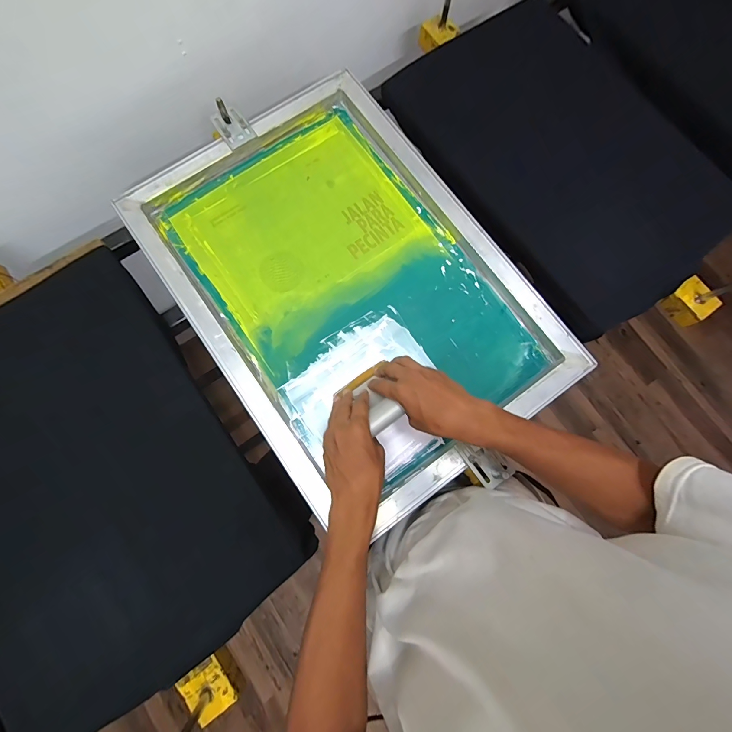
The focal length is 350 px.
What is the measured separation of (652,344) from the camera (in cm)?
148.8

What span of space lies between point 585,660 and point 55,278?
71.6cm

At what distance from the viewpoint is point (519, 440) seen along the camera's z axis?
1.220 feet

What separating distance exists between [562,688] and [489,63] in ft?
3.052

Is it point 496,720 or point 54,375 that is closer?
point 496,720

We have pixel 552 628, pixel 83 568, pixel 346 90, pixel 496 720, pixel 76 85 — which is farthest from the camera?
pixel 76 85

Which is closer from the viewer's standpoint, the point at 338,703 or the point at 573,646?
the point at 573,646

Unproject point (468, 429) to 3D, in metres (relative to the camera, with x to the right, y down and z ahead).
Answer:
(0.113, 0.070, 0.382)

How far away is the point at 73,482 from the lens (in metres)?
0.486

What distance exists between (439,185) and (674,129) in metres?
0.493

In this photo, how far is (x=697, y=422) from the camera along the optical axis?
1449 millimetres

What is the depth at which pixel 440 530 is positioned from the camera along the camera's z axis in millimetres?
393

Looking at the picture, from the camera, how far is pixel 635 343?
1.488 metres

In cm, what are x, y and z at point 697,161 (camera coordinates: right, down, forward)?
(62.7, -38.8, 65.8)

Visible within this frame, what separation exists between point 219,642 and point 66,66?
115.0 centimetres

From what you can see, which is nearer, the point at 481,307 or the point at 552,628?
the point at 552,628

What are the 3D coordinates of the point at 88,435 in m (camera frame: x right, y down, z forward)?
(-0.408, 0.102, 0.510)

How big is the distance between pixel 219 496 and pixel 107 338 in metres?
0.311

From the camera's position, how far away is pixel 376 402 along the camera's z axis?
1.541 ft

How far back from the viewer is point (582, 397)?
4.693 ft

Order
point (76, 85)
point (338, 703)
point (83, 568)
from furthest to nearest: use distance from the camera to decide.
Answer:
1. point (76, 85)
2. point (83, 568)
3. point (338, 703)

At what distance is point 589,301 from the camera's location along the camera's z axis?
72.2 centimetres

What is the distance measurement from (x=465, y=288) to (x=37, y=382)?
648mm
